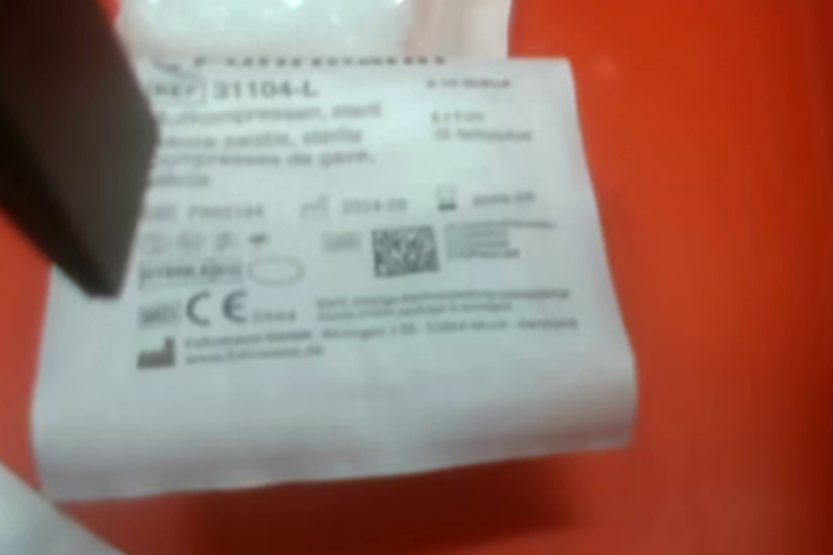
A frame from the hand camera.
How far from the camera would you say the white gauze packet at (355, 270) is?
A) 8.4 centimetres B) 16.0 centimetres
B)
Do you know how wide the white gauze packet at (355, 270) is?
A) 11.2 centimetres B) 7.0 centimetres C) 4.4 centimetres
B)
